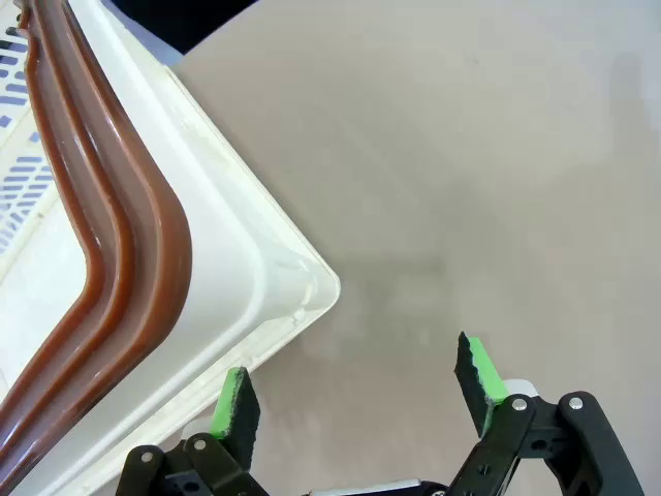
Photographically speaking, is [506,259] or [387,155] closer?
[506,259]

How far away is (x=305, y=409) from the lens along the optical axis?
0.244 meters

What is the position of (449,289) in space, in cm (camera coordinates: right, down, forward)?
(7.8, 2.4, 23.9)

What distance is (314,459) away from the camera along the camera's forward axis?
0.239 metres

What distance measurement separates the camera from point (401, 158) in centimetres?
25.4

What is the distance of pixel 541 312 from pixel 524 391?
6.13 inches

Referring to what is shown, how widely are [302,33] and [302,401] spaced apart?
291mm

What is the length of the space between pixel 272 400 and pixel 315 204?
0.142 meters

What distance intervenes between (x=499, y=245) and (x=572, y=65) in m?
0.177

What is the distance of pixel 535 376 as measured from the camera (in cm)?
22.2

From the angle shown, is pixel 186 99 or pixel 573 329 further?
pixel 186 99

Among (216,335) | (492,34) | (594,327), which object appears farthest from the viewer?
(492,34)

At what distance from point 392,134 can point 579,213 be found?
0.149 meters

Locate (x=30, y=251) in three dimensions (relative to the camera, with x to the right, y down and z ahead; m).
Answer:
(-0.310, -0.002, 0.297)

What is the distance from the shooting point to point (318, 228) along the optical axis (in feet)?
0.843

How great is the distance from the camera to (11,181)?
0.231m

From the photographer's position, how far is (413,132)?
0.254 metres

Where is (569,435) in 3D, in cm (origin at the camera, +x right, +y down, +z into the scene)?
(6.4, 4.8, 7.7)

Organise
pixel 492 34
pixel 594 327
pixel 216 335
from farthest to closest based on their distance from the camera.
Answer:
pixel 492 34
pixel 594 327
pixel 216 335

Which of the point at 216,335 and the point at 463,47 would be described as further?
the point at 463,47

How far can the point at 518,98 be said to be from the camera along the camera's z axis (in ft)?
0.803

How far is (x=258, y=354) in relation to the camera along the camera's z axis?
240 mm

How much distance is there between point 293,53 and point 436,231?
184mm
